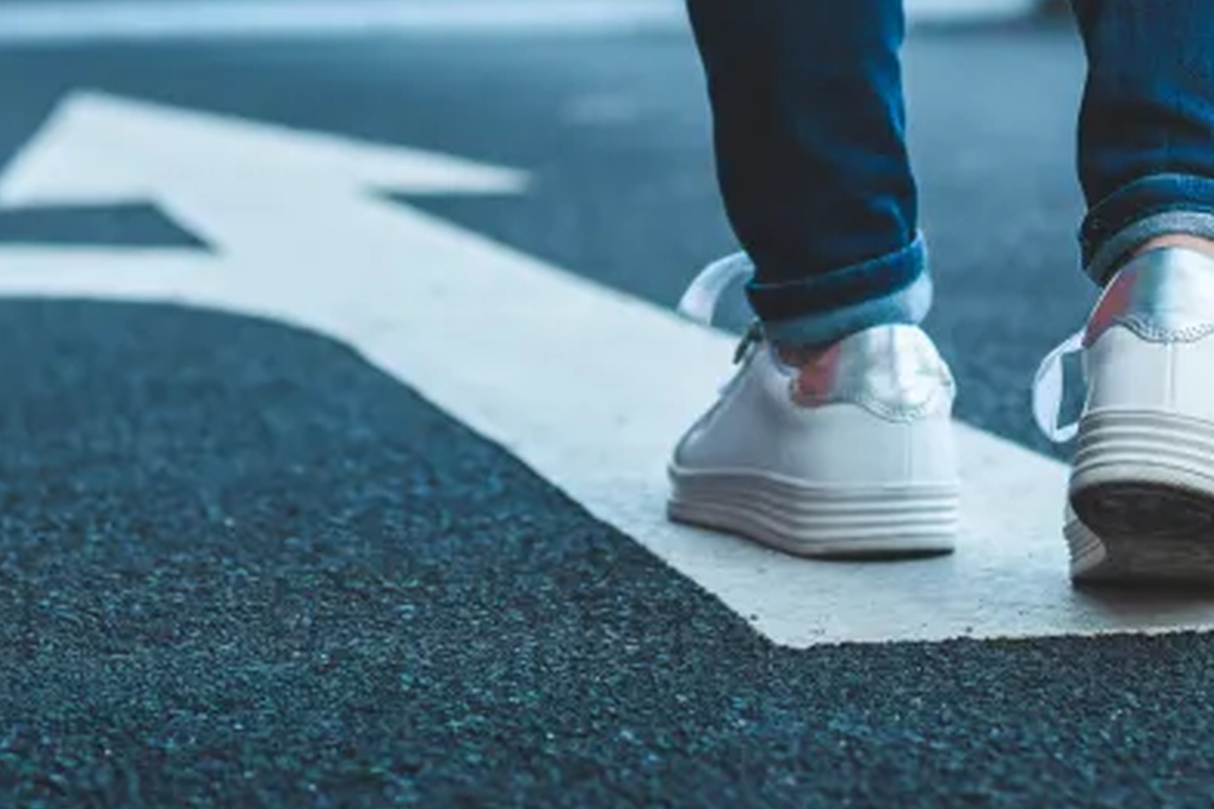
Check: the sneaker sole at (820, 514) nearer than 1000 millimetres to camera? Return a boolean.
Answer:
false
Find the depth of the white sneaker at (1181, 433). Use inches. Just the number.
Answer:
65.7
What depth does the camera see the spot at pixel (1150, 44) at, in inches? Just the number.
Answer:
67.4
